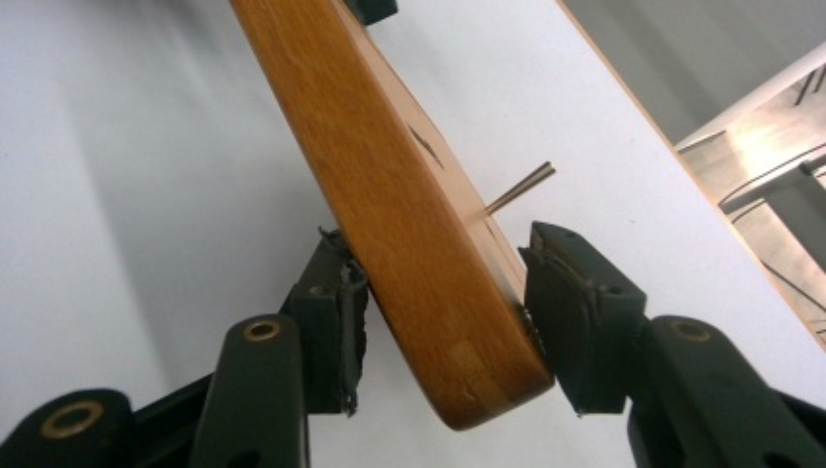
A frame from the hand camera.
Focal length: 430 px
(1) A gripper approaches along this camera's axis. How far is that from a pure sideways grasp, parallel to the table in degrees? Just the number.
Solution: 52
